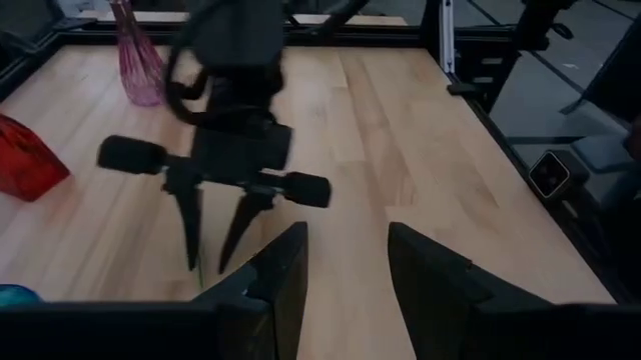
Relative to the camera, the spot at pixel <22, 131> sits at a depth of 33.6 centimetres.
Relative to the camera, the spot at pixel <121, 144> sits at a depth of 24.9 centimetres.
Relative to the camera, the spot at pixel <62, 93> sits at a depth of 50.5 centimetres.
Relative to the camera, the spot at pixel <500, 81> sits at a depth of 76.4 centimetres.
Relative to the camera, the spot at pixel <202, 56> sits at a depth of 19.6 centimetres.
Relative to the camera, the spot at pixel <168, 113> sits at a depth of 48.5 centimetres.
